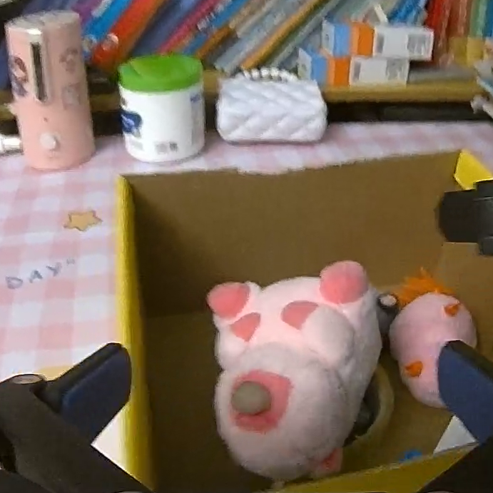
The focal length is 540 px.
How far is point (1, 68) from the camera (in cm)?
61.9
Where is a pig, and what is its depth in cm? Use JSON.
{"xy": [292, 357], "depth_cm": 21.8}
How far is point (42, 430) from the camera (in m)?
0.076
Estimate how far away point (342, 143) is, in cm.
63.3
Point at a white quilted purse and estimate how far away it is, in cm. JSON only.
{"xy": [272, 110], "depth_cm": 58.7}
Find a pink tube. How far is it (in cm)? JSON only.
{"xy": [50, 89], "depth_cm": 49.7}
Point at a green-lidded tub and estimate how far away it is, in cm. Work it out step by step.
Position in the image: (162, 110)
Endpoints: (121, 111), (205, 106)
Size in pixels = √((205 − 121)² + (111 − 106)²) = 84 px
True size ≈ 8.9 cm
Depth = focal length × true size / size in pixels = 540 × 8.9 / 84 = 57.2 cm
